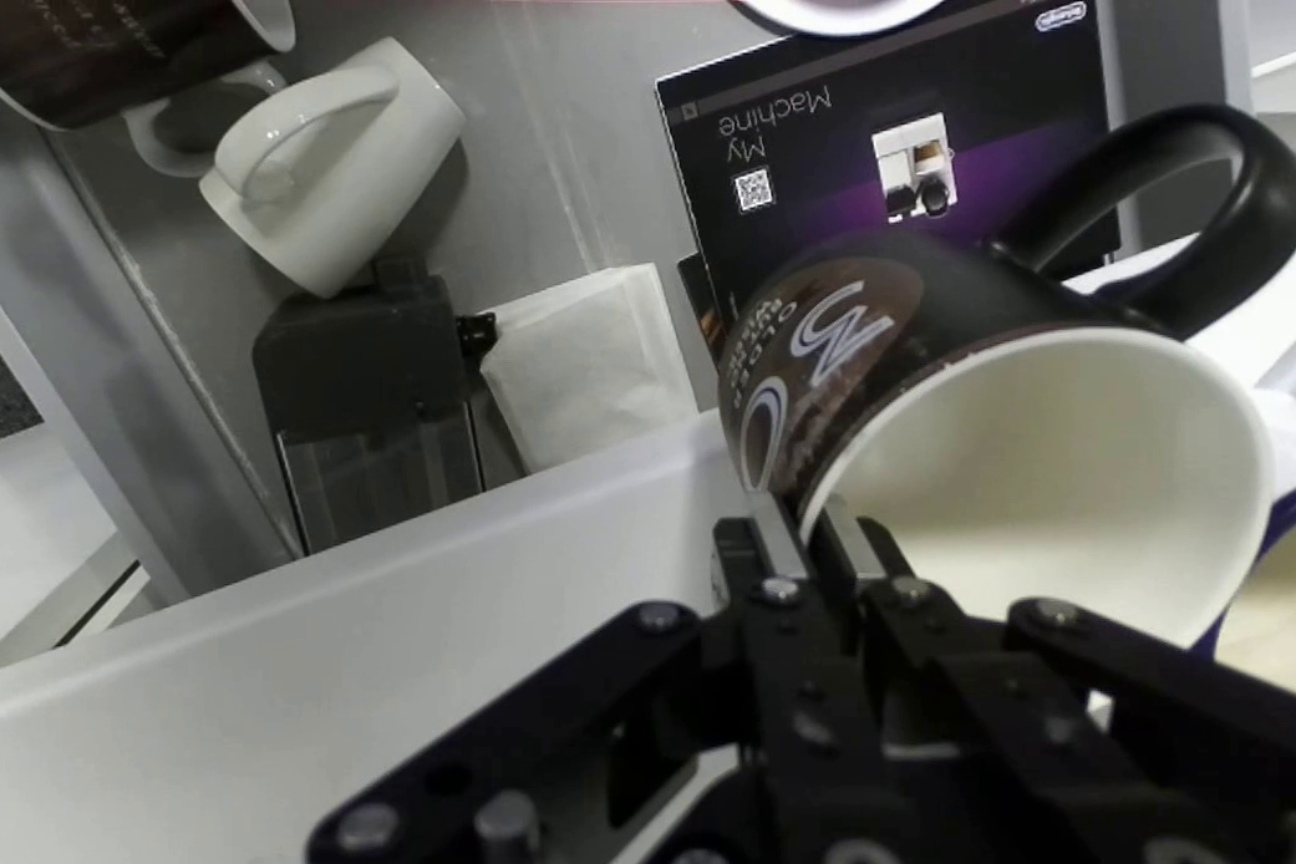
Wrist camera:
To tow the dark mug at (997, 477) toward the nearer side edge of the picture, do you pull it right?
Yes.
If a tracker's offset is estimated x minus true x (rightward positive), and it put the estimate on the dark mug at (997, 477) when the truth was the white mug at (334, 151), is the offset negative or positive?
Positive.
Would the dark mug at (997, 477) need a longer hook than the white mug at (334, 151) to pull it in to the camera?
No.
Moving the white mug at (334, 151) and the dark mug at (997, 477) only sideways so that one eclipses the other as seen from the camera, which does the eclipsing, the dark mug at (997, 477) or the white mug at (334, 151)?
The dark mug.
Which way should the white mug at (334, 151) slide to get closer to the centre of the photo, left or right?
Right.
